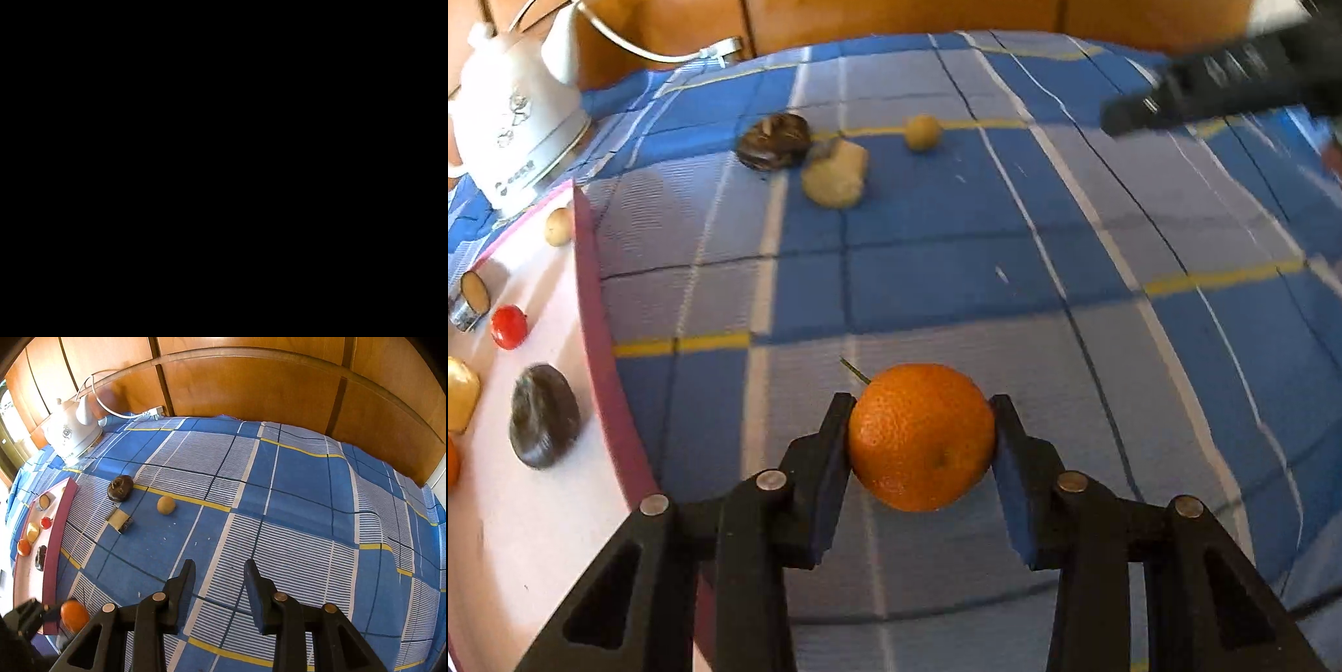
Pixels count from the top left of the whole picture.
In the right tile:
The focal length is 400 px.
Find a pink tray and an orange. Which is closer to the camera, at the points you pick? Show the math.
Pink tray: at (592, 290), depth ≈ 14.8 cm
Orange: at (921, 436), depth ≈ 8.9 cm
Comparison: 8.9 < 14.8
Closer to the camera: orange
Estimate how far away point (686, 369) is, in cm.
14.5
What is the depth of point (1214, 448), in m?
0.123
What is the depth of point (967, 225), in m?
0.200
